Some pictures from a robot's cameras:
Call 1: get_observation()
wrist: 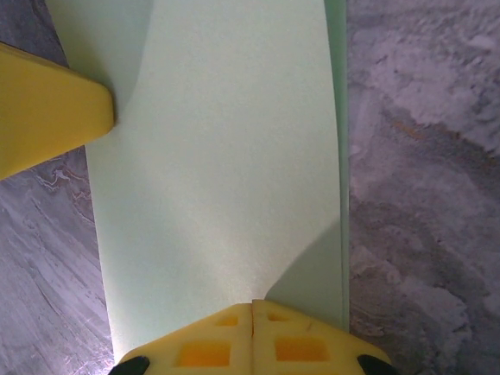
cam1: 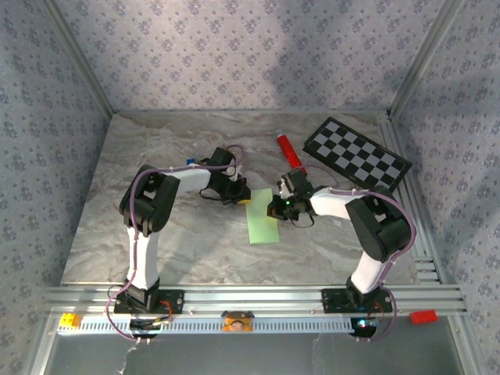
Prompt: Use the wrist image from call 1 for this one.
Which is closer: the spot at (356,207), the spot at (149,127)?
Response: The spot at (356,207) is in front.

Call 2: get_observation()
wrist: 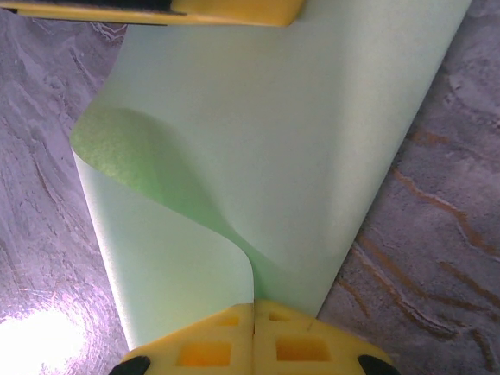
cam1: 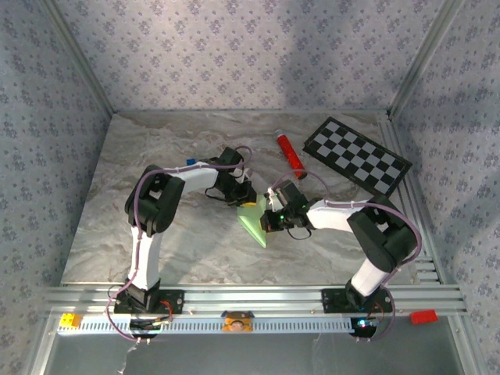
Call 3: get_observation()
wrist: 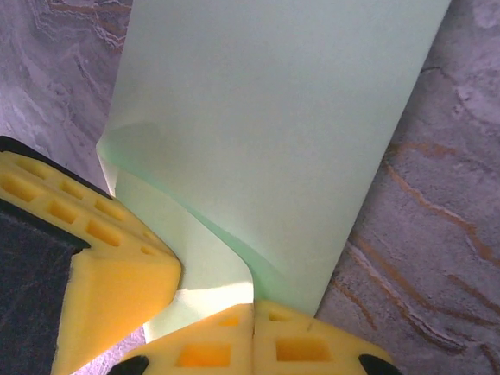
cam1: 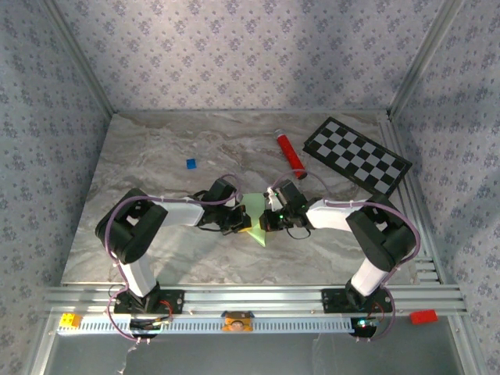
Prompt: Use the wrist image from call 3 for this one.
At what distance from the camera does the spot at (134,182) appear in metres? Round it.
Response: Maybe 0.12 meters.

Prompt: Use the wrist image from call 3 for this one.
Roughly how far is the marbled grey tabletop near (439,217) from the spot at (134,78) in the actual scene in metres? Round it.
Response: Straight line: 0.10 meters.

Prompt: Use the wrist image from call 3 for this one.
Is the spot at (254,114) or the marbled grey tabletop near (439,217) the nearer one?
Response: The nearer one is the marbled grey tabletop near (439,217).

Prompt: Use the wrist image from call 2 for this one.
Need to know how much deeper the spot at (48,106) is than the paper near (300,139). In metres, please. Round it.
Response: The gap is 0.06 meters.

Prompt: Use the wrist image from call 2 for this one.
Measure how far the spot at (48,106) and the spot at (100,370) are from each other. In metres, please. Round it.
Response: Looks like 0.12 meters.

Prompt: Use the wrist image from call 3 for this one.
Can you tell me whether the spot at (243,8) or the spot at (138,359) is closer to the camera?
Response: The spot at (138,359) is the nearer one.

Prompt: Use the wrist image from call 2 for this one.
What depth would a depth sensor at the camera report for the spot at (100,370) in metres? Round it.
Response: 0.14 meters, roughly.

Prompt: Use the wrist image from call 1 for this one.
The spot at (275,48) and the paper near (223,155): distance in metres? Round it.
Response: Roughly 0.03 meters in a straight line.

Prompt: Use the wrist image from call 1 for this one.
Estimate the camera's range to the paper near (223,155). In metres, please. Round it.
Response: Estimated at 0.09 meters.

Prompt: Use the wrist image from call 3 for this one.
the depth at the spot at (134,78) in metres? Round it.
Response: The spot at (134,78) sits about 0.12 meters away.

